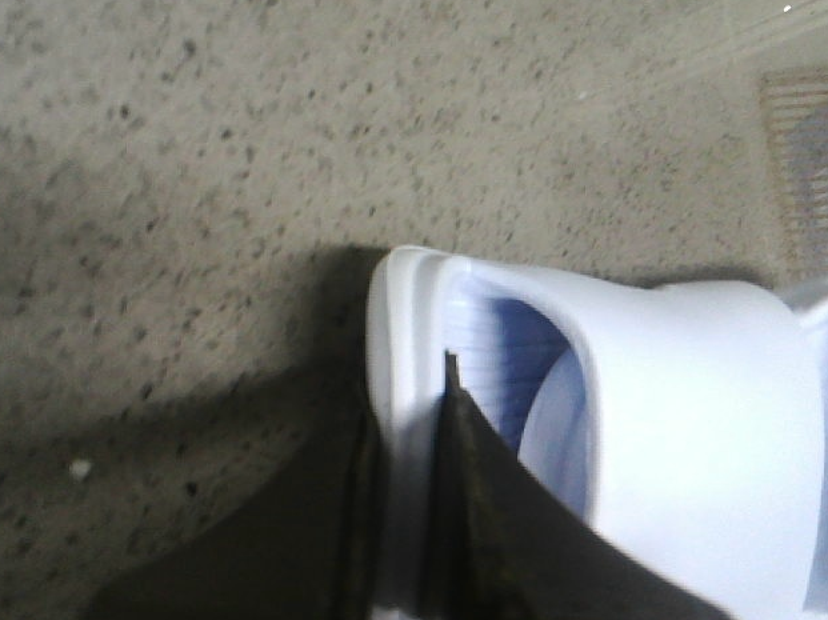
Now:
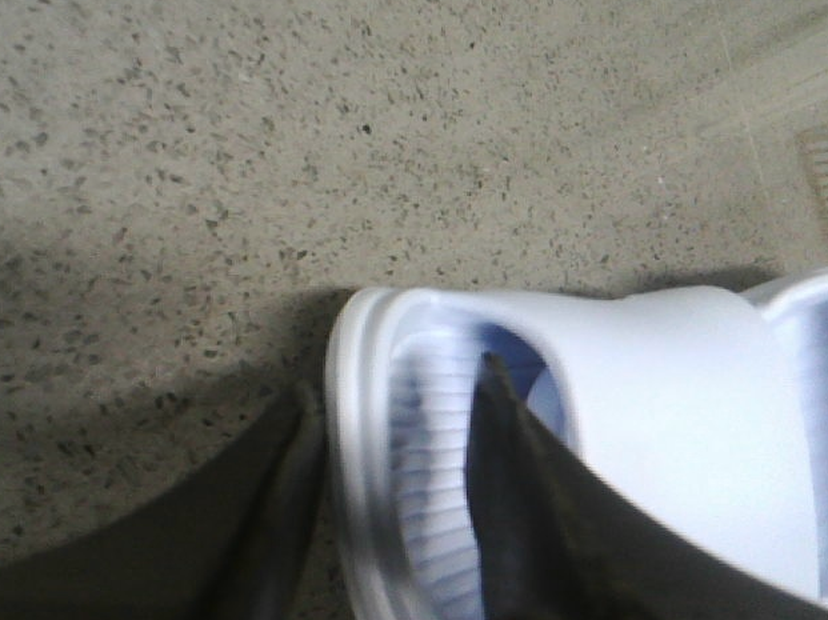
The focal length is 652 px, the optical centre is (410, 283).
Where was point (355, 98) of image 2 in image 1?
out of view
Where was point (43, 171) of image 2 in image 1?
out of view
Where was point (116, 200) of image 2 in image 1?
out of view
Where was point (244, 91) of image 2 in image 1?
out of view
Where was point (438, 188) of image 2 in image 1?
out of view
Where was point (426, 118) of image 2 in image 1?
out of view
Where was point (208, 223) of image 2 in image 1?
out of view
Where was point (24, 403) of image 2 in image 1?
out of view
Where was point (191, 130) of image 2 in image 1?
out of view
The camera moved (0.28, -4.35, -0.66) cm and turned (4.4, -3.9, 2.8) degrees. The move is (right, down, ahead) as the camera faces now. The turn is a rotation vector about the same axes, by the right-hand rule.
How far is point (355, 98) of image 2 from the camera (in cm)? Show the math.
Same point in image 1: out of view, so can't triangulate
Depth by eye ≈ 19.2 cm
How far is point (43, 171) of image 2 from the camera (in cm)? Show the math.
Same point in image 1: out of view, so can't triangulate
Depth by eye ≈ 13.5 cm
